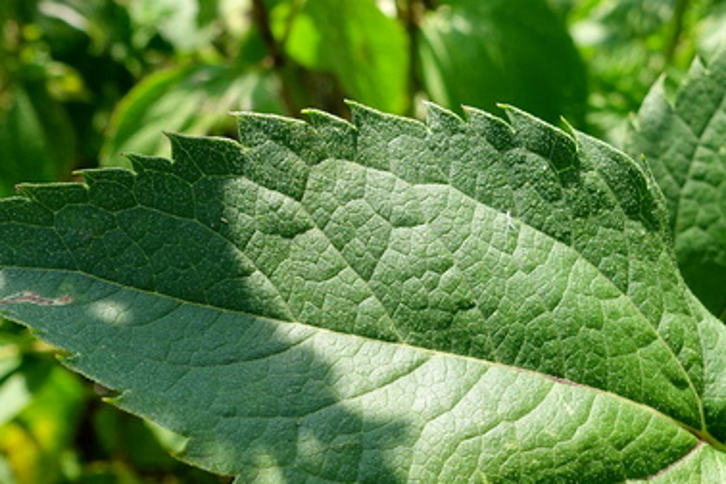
Operator: How far back is the smaller green leaf located at (504, 52) relative to the large green leaf located at (396, 346), as seen by the camera? Use inches.
Robot: approximately 6 inches
Operator: How far back is pixel (454, 41) relative to pixel (285, 133), as seen by the camera? Use inches.
Robot: approximately 6 inches
Operator: need distance the large green leaf located at (396, 346) to the smaller green leaf located at (504, 52)
Use inches.
Robot: approximately 6 inches
Operator: Distance of pixel (0, 225) from the lens? Use inches.
Robot: approximately 8 inches
Operator: Measure the straight-line distance from pixel (454, 41) to pixel (0, 225). Use inches.
Robot: approximately 7 inches
Operator: How far away from the viewer does pixel (75, 331) sit? Use inches.
Robot: approximately 8 inches
